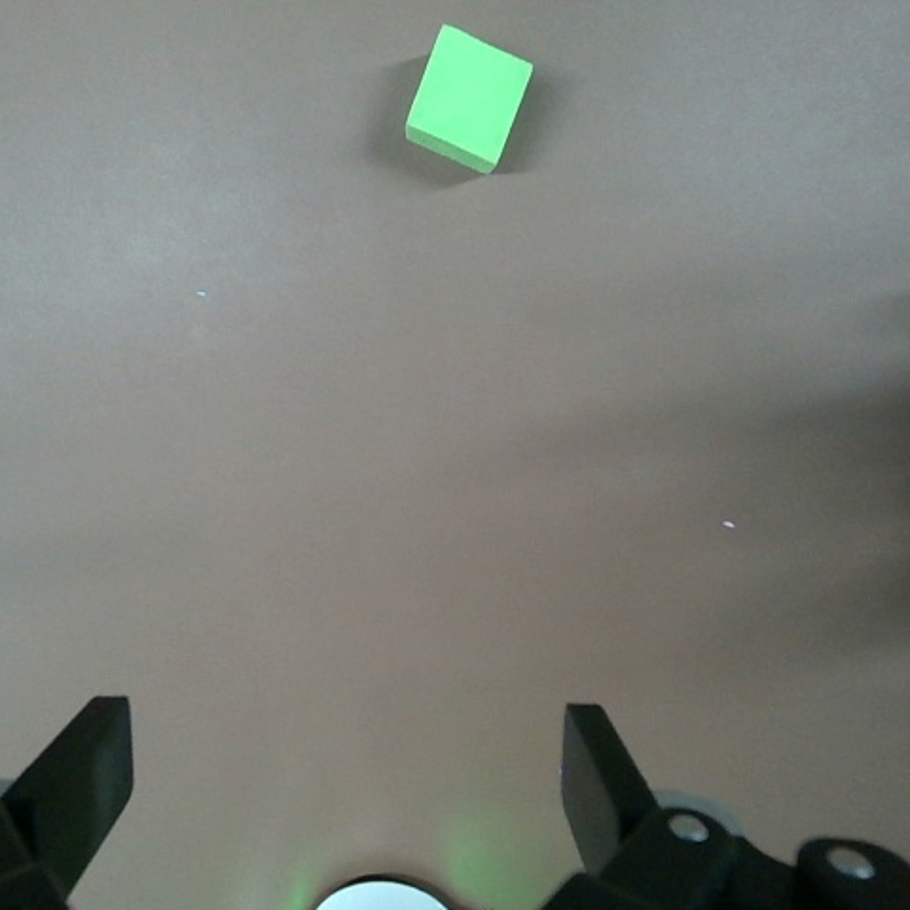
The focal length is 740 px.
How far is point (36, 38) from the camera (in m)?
0.49
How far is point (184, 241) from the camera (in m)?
0.53
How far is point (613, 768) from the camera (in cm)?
12.2
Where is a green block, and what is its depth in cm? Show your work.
Pixel: (471, 93)
Endpoints: (422, 83), (514, 117)
Span in pixels = √((514 − 422)² + (117 − 83)²) = 98 px
True span ≈ 5.9 cm
Depth = focal length × true span ÷ span in pixels = 740 × 5.9 ÷ 98 = 44.6 cm
